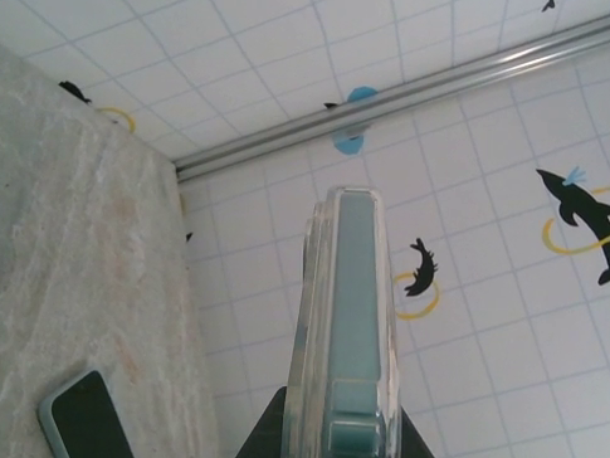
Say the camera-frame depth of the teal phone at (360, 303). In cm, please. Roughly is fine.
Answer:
8 cm.
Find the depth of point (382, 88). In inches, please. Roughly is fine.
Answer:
29 in.
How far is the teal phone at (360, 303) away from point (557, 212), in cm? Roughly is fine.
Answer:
69 cm.
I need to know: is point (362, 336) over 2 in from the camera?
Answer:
Yes.
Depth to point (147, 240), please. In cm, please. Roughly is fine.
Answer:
62 cm.
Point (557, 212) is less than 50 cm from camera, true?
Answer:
No.
